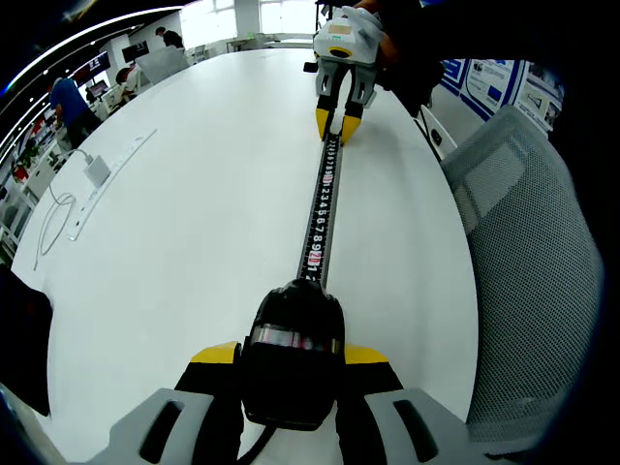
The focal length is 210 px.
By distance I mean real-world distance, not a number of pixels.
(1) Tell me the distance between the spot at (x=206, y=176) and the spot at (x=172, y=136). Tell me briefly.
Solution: 0.189 m
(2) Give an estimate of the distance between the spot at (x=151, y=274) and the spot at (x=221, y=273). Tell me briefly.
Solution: Somewhere around 0.082 m.
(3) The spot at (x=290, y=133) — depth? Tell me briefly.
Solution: Somewhere near 0.289 m.
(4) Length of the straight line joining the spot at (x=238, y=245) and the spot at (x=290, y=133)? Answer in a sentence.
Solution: My estimate is 0.207 m.
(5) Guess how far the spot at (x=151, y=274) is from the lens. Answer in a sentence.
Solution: I'd say 0.174 m.
